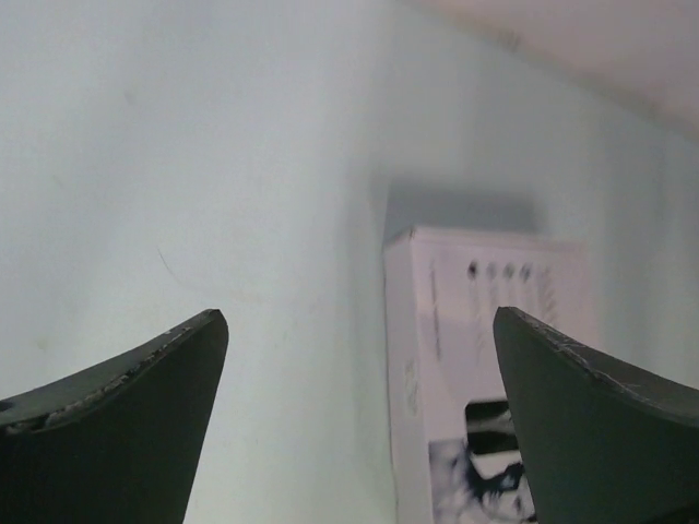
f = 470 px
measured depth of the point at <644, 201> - 63.4 centimeters
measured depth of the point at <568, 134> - 61.0 centimeters
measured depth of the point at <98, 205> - 38.3 centimeters
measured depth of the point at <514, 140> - 57.2 centimeters
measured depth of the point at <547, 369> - 10.6 centimeters
